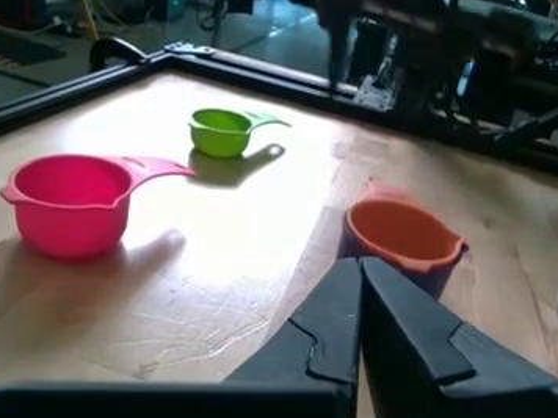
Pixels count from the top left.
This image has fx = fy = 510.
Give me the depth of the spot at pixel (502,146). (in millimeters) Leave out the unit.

728

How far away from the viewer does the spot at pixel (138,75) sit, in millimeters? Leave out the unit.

731

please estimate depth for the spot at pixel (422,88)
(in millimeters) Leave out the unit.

733

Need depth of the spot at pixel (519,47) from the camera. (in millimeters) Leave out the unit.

329

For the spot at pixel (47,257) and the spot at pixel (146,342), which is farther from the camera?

spot at pixel (47,257)

